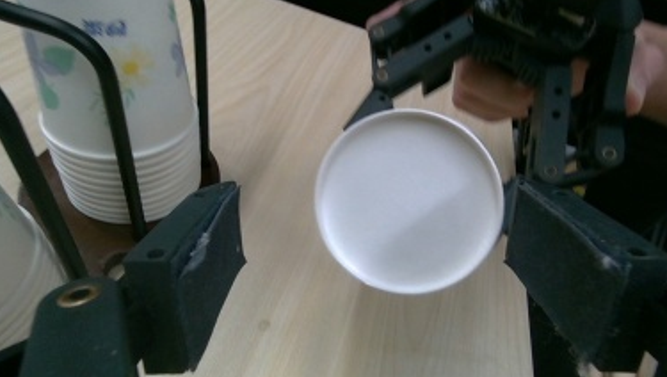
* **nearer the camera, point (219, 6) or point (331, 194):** Point (331, 194).
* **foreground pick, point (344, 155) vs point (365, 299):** Point (344, 155).
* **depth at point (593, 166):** 14.9 cm.
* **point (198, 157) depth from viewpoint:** 22.8 cm.
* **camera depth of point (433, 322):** 22.9 cm.
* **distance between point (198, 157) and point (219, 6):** 29.3 cm.
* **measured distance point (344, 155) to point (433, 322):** 15.4 cm.
